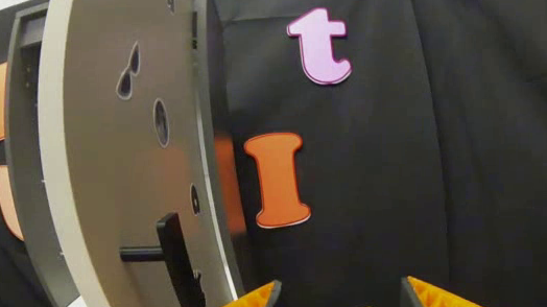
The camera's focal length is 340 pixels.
From the camera's viewpoint, the farther of point 86,296 and point 93,132 is point 93,132.
The z-distance from the camera to point 123,183 is 18 cm.
From the viewpoint of this photo, point 88,216 is 13 cm away.
The direct distance between point 93,132 and point 150,90 works out to 11 cm.
Comparing point 244,149 with point 136,179, the nearer to the camera is point 136,179.
Point 150,90 sits 25 cm from the camera.
The direct distance between point 86,296 and point 244,149 works out to 63 cm.
